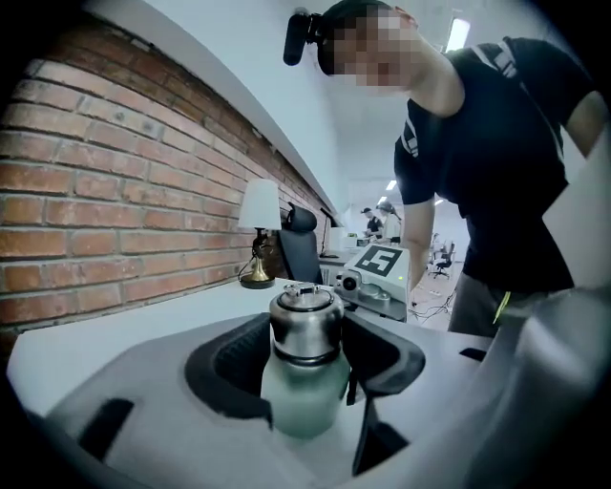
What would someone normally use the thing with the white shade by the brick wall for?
Lighting up a room or desk
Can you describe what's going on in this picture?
A gripper's dark-padded jaws surround a pale green bottle with a metallic top on a white table, while a person in a dark T-shirt leans over it beside a brick wall.
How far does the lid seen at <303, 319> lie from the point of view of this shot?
0.091 m
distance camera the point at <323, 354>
0.094 m
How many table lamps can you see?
One
